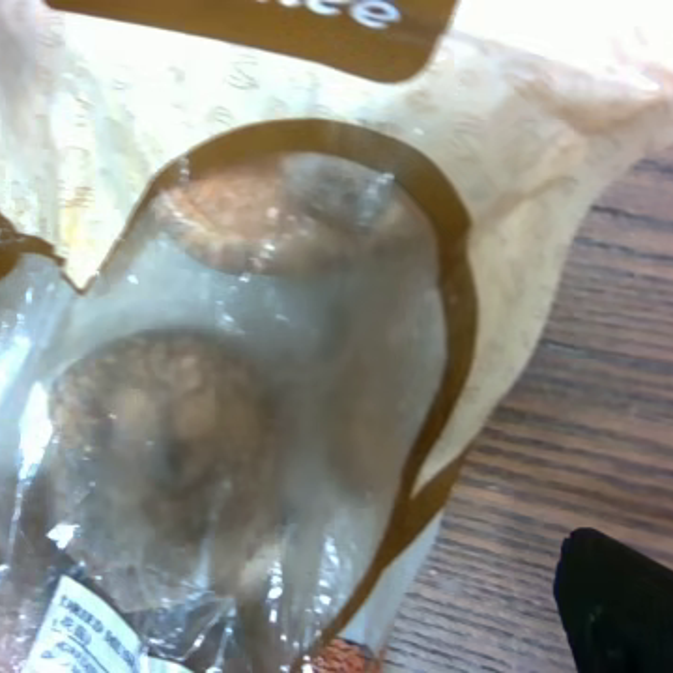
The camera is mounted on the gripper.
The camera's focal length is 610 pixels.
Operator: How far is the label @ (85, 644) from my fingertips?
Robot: 0.053 meters
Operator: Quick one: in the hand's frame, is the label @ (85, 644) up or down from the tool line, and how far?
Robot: Down 0.036 meters
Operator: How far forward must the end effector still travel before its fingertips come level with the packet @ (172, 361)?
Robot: 0.034 meters
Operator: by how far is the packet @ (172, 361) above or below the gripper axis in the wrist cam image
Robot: Up 0.017 meters
